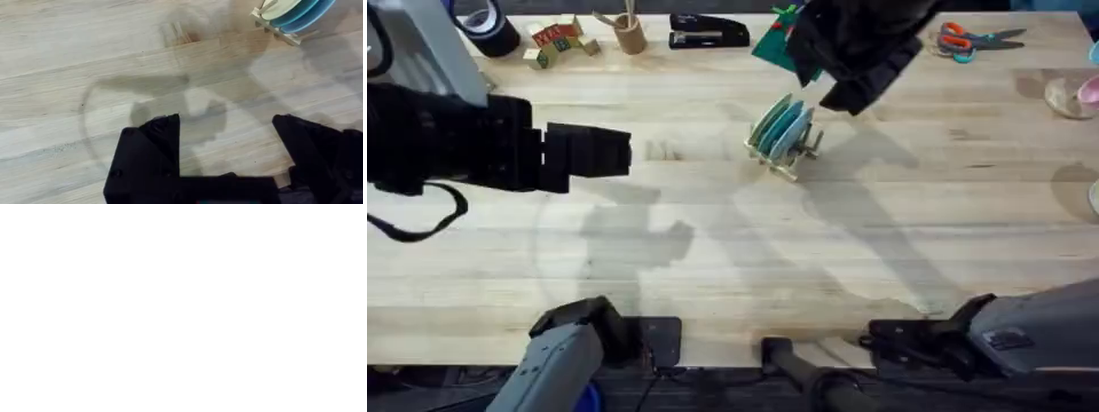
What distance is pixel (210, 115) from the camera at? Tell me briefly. It's 43.6 centimetres away.
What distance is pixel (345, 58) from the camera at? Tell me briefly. It's 48.5 centimetres away.
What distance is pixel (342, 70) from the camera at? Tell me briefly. It's 48.6 centimetres away.
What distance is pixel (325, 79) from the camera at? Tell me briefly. It's 47.9 centimetres away.
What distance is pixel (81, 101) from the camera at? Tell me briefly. It's 39.1 centimetres away.
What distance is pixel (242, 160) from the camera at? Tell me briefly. It's 45.5 centimetres away.
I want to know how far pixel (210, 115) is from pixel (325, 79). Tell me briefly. Approximately 28.8 centimetres.
